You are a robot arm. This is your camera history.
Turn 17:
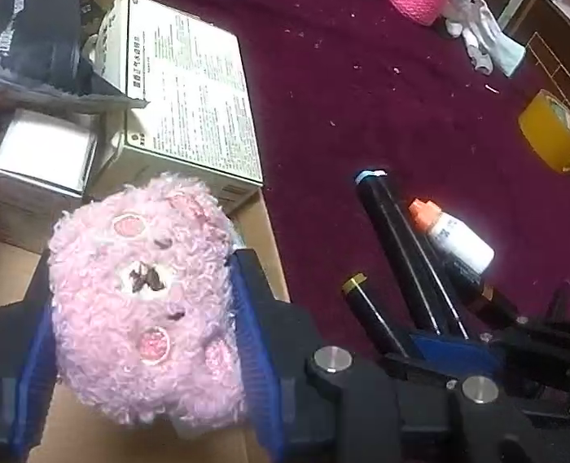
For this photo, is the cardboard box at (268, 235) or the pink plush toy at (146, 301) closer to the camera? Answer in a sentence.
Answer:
The pink plush toy is nearer.
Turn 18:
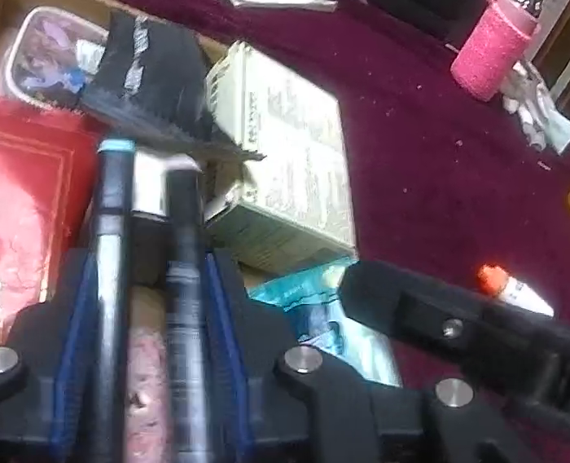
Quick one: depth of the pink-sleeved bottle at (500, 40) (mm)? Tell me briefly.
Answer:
Roughly 623 millimetres from the viewpoint.
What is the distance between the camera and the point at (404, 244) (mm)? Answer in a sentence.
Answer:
Its depth is about 348 millimetres.
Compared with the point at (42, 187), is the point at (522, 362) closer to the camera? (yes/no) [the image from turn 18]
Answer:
Yes
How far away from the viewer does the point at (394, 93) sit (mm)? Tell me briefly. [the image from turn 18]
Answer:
526 millimetres from the camera.
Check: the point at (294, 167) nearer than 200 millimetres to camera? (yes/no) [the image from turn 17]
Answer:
No
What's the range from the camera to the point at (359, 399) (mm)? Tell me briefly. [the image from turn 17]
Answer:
Depth: 78 millimetres.
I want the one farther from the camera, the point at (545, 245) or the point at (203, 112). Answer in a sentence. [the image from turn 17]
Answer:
The point at (545, 245) is deeper.
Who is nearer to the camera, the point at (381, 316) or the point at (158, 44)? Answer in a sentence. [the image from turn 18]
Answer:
The point at (381, 316) is in front.
